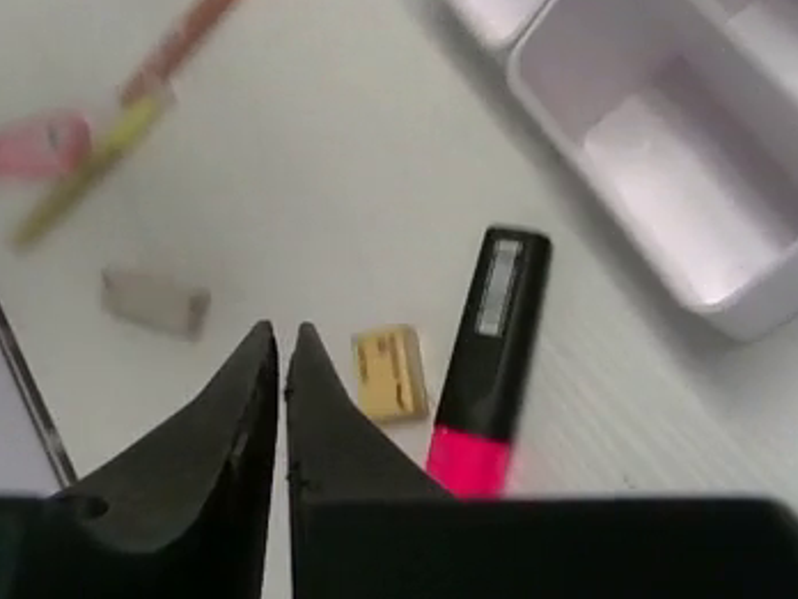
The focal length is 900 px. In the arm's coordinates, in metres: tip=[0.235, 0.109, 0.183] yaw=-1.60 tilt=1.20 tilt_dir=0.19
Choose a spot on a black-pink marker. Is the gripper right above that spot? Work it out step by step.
Black-pink marker: pixel (487, 361)
Spot straight below the gripper: (562, 414)
Gap right in the image ≈ -0.021 m
Gap up in the image ≈ 0.017 m
Image right, in the arm's axes = (cos(yaw), sin(yaw)) = (cos(-1.60), sin(-1.60)) = (-0.029, -1.000)
Image up, in the arm's axes = (-sin(yaw), cos(yaw)) = (1.000, -0.029)
Move = gap right × image right + gap up × image up = -0.021 × (-0.029, -1.000) + 0.017 × (1.000, -0.029) = (0.018, 0.021) m
Goal = tip + move = (0.235, 0.109) + (0.018, 0.021) = (0.253, 0.130) m
Length of the move = √(0.018² + 0.021²) = 0.028 m
Lined up (within 0.02 m)? 0.028 ≥ 0.02, so no
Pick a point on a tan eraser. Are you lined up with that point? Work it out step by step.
Tan eraser: pixel (388, 372)
Spot straight below the gripper: (562, 414)
Gap right in the image ≈ -0.060 m
Gap up in the image ≈ 0.016 m
Image right, in the arm's axes = (cos(yaw), sin(yaw)) = (cos(-1.60), sin(-1.60)) = (-0.029, -1.000)
Image up, in the arm's axes = (-sin(yaw), cos(yaw)) = (1.000, -0.029)
Move = gap right × image right + gap up × image up = -0.060 × (-0.029, -1.000) + 0.016 × (1.000, -0.029) = (0.018, 0.060) m
Goal = tip + move = (0.235, 0.109) + (0.018, 0.060) = (0.253, 0.169) m
Length of the move = √(0.018² + 0.060²) = 0.063 m
Lined up (within 0.02 m)? 0.063 ≥ 0.02, so no
